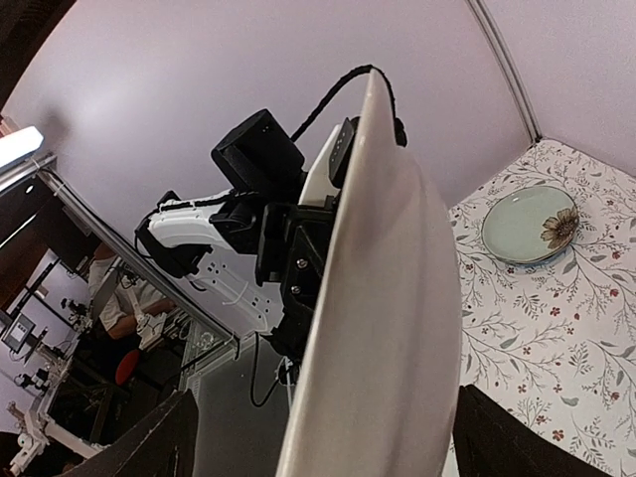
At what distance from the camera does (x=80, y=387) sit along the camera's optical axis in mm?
2707

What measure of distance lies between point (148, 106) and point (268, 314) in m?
0.500

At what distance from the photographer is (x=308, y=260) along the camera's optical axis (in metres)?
0.222

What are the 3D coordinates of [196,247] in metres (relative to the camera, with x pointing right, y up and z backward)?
(-0.208, -0.018, -0.546)

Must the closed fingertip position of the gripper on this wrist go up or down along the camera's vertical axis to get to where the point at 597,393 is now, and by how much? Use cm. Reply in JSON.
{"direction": "down", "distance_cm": 15.5}

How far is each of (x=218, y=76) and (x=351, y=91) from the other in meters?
0.282

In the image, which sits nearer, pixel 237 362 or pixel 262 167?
pixel 262 167

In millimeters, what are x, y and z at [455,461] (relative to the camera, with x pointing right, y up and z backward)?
(192, -317, -379)

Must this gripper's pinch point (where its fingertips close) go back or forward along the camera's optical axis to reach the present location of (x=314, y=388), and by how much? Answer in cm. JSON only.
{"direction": "back", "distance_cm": 3.7}

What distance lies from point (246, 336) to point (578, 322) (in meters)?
0.828

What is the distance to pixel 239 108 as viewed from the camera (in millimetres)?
659

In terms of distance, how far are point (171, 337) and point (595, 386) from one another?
1.439 meters

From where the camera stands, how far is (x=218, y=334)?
3.095 feet

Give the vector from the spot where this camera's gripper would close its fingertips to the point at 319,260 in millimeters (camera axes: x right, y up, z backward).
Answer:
(-1, 37, -119)

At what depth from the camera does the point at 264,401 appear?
0.705 m

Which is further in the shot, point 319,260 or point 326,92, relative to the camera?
point 326,92

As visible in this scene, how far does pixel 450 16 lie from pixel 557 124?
1.180ft

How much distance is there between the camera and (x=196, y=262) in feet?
1.781

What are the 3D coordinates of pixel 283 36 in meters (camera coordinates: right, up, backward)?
(-0.073, 0.405, -0.600)

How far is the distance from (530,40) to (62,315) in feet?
14.845

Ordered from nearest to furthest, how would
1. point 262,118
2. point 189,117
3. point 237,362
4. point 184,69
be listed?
point 262,118
point 184,69
point 189,117
point 237,362

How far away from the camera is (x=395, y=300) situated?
0.074 m

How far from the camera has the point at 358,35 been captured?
0.618 m

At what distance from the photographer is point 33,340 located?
2.387m

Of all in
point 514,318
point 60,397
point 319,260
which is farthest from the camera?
point 60,397

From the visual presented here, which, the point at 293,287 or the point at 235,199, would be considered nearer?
the point at 293,287

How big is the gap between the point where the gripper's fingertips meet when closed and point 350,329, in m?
0.045
